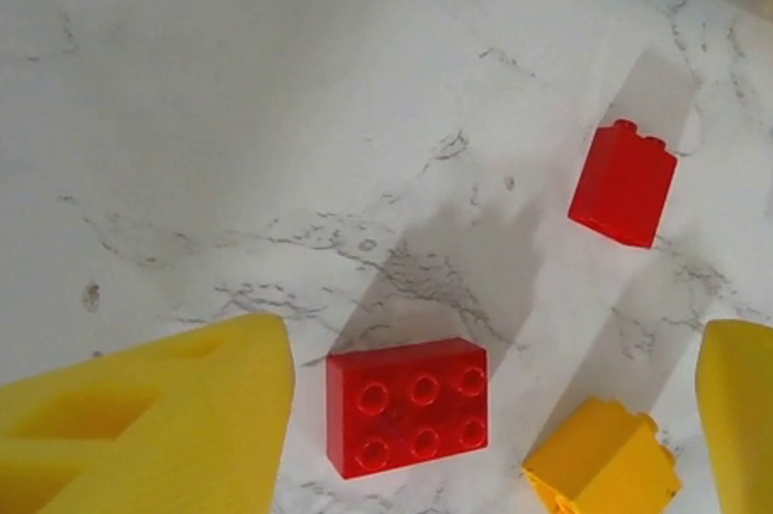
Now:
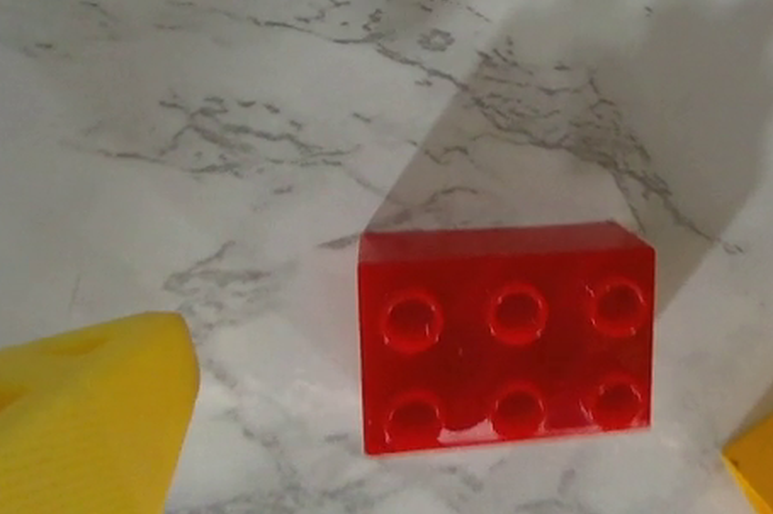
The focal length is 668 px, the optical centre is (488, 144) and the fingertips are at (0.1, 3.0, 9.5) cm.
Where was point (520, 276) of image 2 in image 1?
[424, 368]
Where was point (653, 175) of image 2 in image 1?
[479, 310]
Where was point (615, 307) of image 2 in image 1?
[470, 381]
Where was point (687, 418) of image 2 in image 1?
[502, 447]
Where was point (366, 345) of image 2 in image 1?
[347, 413]
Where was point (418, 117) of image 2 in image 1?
[358, 287]
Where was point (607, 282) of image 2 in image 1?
[465, 368]
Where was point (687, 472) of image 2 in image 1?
[503, 481]
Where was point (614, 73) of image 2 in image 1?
[457, 257]
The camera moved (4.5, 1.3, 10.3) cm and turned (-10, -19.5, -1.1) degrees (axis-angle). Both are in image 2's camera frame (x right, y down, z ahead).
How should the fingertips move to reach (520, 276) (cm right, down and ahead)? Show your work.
Same point in image 1: (424, 368)
Lens distortion: small
Without the rotation = (424, 368) rotated by (10, 19.5, 1.1) degrees = (650, 248)
Parallax in x = 650 − 520 = 130 px
Pixels from centre = 650 − 488 = 162 px
Depth = (focal length × move right − pixels from centre × move ahead) / parallax = (668 × 4.5 − 162 × 10.3) / 130 = (3006 − 1668.6) / 130 = 1337.4 / 130 = 10.3 cm
Right of the camera = (x − centre x) × depth / focal length = (520 − 488) × 10.3 / 668 = 0.5 cm
Down from the camera = (y − centre y) × depth / focal length = (276 − 144) × 10.3 / 668 = 2.0 cm
Offset = (right, down, depth) − fingertips = (0.5, 2.0, 10.3) − (0.1, 3.0, 9.5) = (0.4, -1.0, 0.8) cm
If I closed now, would that point be between the fingertips? maybe
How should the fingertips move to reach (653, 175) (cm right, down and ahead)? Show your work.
Same point in image 1: (479, 310)
Lens distortion: small
Without the rotation = (479, 310) rotated by (10, 19.5, 1.1) degrees = (710, 197)
Parallax in x = 710 − 653 = 57 px
Pixels from centre = 710 − 488 = 222 px
Depth = (focal length × move right − pixels from centre × move ahead) / parallax = (668 × 4.5 − 222 × 10.3) / 57 = (3006 − 2286.6) / 57 = 719.4 / 57 = 12.6 cm
Right of the camera = (x − centre x) × depth / focal length = (653 − 488) × 12.6 / 668 = 3.1 cm
Down from the camera = (y − centre y) × depth / focal length = (175 − 144) × 12.6 / 668 = 0.6 cm
Offset = (right, down, depth) − fingertips = (3.1, 0.6, 12.6) − (0.1, 3.0, 9.5) = (3.0, -2.4, 3.1) cm
If I closed now, would that point be between the fingertips? no
